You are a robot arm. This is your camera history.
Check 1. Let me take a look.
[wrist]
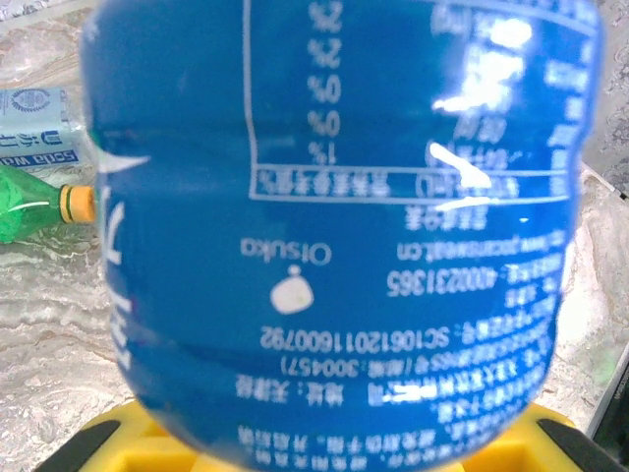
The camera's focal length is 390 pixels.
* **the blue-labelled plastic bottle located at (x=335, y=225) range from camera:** 51 mm.
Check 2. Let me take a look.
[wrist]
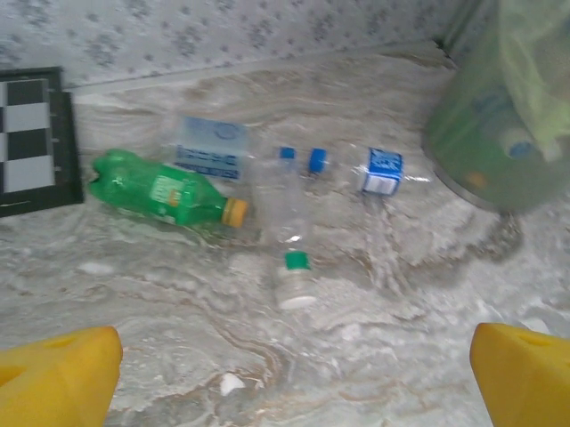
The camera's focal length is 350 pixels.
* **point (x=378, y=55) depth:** 642 mm.
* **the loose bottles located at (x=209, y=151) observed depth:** 394 mm.
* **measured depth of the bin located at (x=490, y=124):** 410 mm.
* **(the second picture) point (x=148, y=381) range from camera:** 315 mm.
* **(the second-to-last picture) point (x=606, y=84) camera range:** 522 mm.
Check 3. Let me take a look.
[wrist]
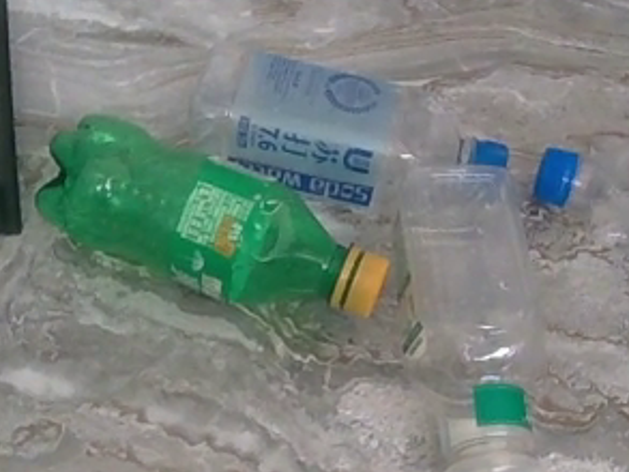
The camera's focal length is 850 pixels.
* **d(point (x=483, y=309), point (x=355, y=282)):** 60 mm.
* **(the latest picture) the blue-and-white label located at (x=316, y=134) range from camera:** 415 mm.
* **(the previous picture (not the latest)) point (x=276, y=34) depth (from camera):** 566 mm.
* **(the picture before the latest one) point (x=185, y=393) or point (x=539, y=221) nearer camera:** Point (x=185, y=393).
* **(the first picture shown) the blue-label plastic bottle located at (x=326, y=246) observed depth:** 51 mm.
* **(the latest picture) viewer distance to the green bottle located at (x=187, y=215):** 376 mm.
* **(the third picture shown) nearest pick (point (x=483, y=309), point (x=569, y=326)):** Point (x=483, y=309).
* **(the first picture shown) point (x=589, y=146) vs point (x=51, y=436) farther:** Point (x=589, y=146).
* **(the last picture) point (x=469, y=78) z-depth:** 524 mm.
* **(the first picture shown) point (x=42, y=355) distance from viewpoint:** 292 mm.
